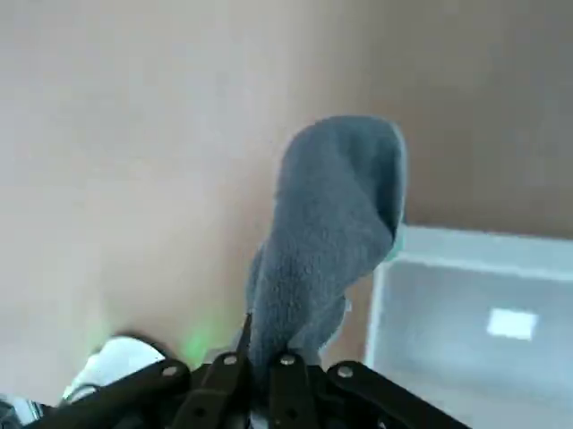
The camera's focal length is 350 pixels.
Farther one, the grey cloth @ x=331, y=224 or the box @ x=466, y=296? The box, by depth.
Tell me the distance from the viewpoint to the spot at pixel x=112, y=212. That's 47.6 centimeters.
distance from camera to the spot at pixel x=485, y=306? Depth: 39.6 centimeters.
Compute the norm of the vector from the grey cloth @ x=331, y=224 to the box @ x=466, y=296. About 33.1 centimeters apart.
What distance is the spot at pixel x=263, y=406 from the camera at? Somewhere near 11.4 centimeters.
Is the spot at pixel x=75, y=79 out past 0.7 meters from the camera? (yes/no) no
